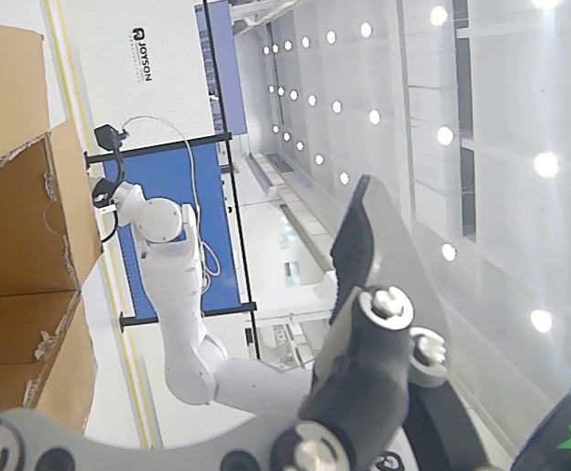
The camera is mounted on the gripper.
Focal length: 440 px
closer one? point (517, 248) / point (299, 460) Point (299, 460) is closest.
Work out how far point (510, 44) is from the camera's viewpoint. The camera is 4.55 m from point (510, 44).
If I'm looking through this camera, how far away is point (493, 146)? Its depth is about 5.17 m.
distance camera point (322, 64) Somewhere near 7.37 m.
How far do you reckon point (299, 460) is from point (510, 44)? ~5.29 m
